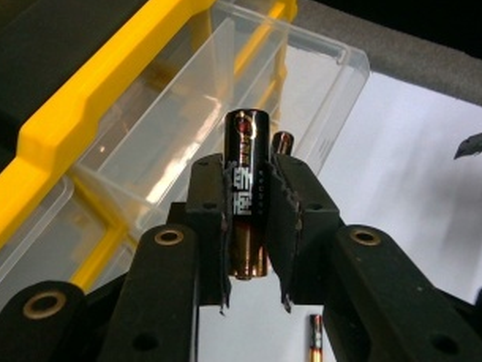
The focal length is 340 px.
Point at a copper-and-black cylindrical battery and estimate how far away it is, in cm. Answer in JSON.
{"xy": [245, 127], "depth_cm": 10.3}
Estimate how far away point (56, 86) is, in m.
0.138
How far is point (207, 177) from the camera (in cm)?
9.3
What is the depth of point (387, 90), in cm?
51.8
